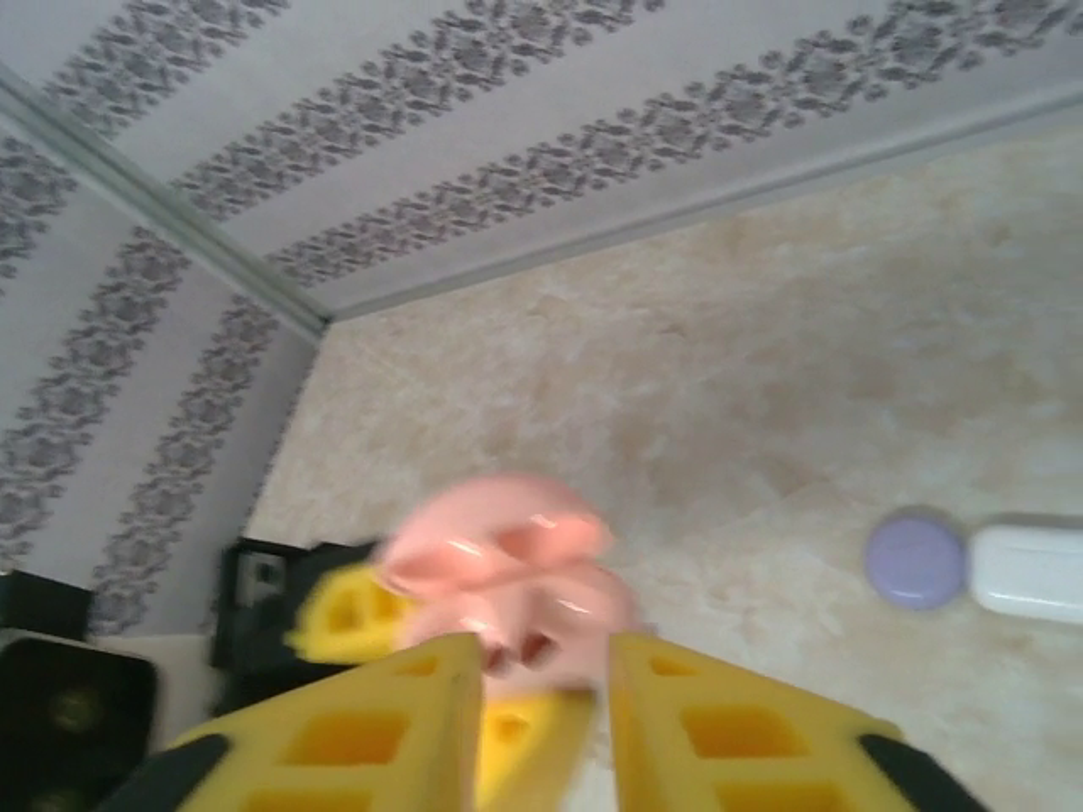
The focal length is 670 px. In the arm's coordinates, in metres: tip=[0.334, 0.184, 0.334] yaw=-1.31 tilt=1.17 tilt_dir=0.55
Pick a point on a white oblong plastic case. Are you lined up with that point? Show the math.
White oblong plastic case: pixel (1026, 572)
Where the gripper would land, going straight down: below the image
Gap right in the image: about 0.079 m
Gap up in the image: about 0.098 m
Image right, in the arm's axes = (cos(yaw), sin(yaw)) = (cos(-1.31), sin(-1.31)) = (0.258, -0.966)
Image up, in the arm's axes = (-sin(yaw), cos(yaw)) = (0.966, 0.258)
Move = gap right * image right + gap up * image up = 0.079 * (0.258, -0.966) + 0.098 * (0.966, 0.258) = (0.115, -0.051) m
Goal = tip + move = (0.334, 0.184) + (0.115, -0.051) = (0.449, 0.133) m
Distance to move = sqrt(0.115^2 + (-0.051)^2) = 0.126 m
Lined up (within 0.02 m)? 0.126 >= 0.02, so no
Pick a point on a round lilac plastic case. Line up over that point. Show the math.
Round lilac plastic case: pixel (914, 559)
Where the gripper would land, going straight down: below the image
Gap right in the image: about 0.034 m
Gap up in the image: about 0.116 m
Image right, in the arm's axes = (cos(yaw), sin(yaw)) = (cos(-1.31), sin(-1.31)) = (0.258, -0.966)
Image up, in the arm's axes = (-sin(yaw), cos(yaw)) = (0.966, 0.258)
Move = gap right * image right + gap up * image up = 0.034 * (0.258, -0.966) + 0.116 * (0.966, 0.258) = (0.121, -0.003) m
Goal = tip + move = (0.334, 0.184) + (0.121, -0.003) = (0.455, 0.181) m
Distance to move = sqrt(0.121^2 + (-0.003)^2) = 0.121 m
Lined up before the move (within 0.02 m)? 0.121 >= 0.02, so no
